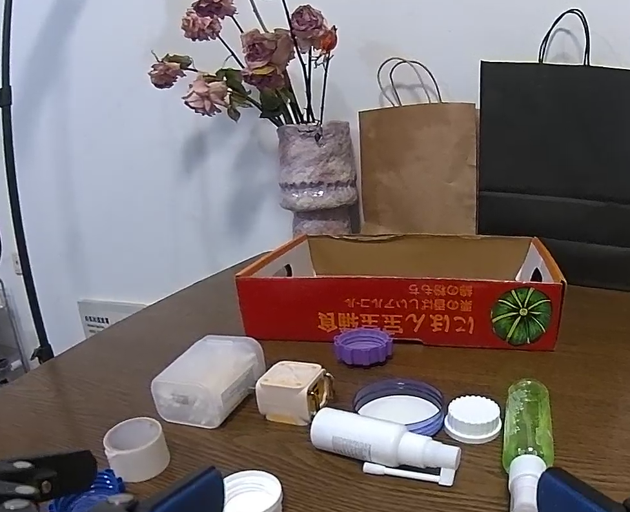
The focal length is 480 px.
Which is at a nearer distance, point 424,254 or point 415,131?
point 424,254

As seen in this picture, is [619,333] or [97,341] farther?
[97,341]

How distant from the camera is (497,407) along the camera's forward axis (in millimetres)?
308

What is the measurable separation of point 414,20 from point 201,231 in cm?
64.6

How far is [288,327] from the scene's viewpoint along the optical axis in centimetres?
49.8

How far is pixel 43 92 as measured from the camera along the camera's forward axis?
4.228 feet

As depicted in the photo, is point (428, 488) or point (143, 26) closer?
point (428, 488)

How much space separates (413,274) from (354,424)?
0.41 metres

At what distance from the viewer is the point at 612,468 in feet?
0.81

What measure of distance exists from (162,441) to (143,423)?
0.03 m

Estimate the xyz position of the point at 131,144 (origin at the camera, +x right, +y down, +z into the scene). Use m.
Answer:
(-0.469, -0.298, 1.147)

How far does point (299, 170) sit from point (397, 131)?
17.5 cm

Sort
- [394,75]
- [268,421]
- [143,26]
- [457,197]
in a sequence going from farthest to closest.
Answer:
[143,26]
[394,75]
[457,197]
[268,421]

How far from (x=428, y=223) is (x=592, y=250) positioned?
264mm

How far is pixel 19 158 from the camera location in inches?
56.19

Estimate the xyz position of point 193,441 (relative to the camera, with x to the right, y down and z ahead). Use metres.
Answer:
(-0.094, 0.134, 0.332)

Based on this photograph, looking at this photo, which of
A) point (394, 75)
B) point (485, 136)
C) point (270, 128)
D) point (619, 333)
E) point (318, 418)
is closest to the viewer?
point (318, 418)

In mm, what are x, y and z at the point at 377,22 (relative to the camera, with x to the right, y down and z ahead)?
(98, -434, 802)

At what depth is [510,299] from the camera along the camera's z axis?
419mm

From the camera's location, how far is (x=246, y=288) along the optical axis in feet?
1.64

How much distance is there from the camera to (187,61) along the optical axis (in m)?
0.85

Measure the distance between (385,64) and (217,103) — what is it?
298 mm

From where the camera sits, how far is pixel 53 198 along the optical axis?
1359 millimetres
